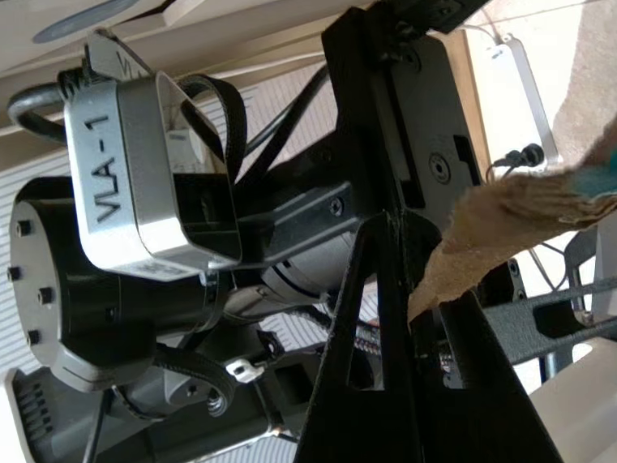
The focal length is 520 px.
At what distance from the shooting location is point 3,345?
0.755 m

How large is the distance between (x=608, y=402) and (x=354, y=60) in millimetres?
313

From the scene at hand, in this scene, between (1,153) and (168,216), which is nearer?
(168,216)

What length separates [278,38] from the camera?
2.547ft

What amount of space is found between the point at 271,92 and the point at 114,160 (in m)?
0.767

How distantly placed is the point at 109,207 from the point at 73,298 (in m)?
0.074

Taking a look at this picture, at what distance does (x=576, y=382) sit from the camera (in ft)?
1.216

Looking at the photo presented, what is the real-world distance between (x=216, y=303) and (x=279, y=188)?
6.7 centimetres

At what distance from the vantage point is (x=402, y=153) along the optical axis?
17.8cm

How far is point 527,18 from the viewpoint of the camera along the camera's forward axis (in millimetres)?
851

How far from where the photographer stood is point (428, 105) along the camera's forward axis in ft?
0.612

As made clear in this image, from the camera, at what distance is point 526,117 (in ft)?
2.979

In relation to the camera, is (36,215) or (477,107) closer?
(36,215)

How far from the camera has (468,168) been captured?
0.195m

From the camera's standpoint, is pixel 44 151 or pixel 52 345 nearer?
pixel 52 345

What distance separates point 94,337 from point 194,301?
0.041m

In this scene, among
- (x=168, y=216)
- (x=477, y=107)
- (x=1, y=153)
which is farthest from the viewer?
(x=477, y=107)

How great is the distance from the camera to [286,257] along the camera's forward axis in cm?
19.2

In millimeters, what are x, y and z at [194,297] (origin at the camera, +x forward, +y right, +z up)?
(218, -46, -27)

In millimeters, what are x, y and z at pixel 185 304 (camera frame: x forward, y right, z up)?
(217, -49, -30)

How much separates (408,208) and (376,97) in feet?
0.124

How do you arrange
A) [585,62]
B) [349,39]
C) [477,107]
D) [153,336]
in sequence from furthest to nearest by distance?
[477,107] > [585,62] > [153,336] > [349,39]

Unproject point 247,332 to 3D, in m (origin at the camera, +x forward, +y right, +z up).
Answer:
(0.288, -0.032, -0.055)
